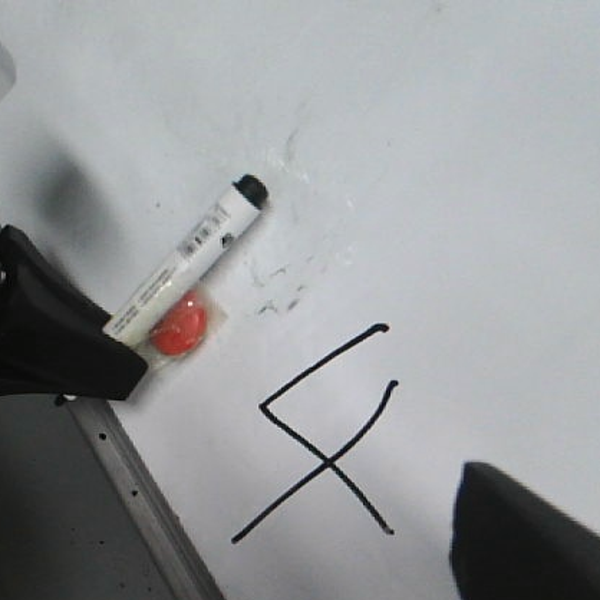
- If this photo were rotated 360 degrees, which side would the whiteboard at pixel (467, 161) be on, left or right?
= right
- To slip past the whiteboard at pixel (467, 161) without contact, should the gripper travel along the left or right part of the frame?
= left
